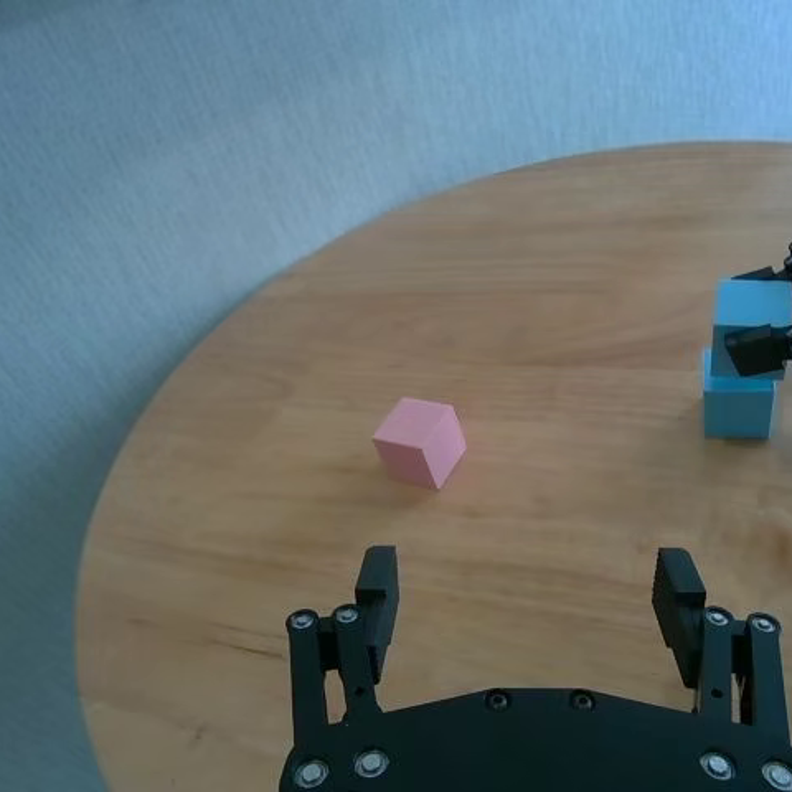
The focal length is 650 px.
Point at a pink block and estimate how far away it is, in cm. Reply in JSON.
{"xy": [418, 438], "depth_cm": 30.4}
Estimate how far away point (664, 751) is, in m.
0.10
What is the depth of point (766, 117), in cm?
99.5
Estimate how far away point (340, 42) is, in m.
0.51
